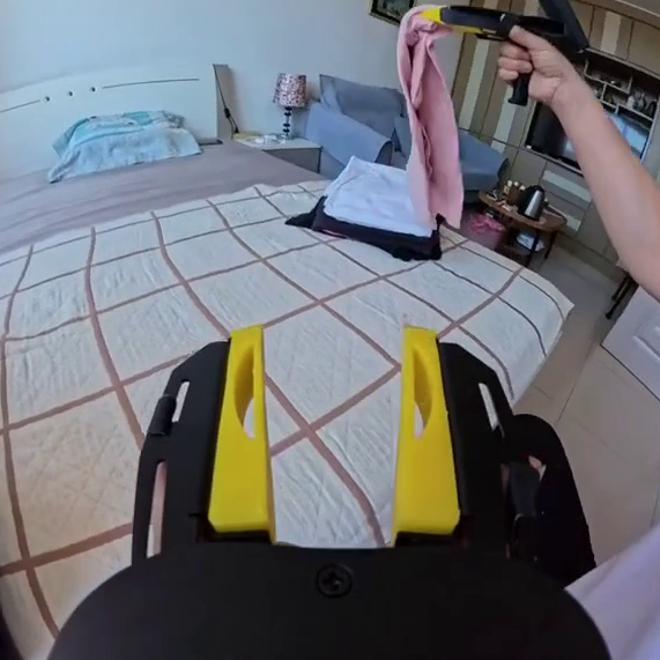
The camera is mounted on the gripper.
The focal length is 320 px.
the surface at (88, 343) depth estimate - 493 millimetres.
measured depth of the surface at (64, 204) - 1000 millimetres.
depth at the surface at (281, 180) - 1335 millimetres.
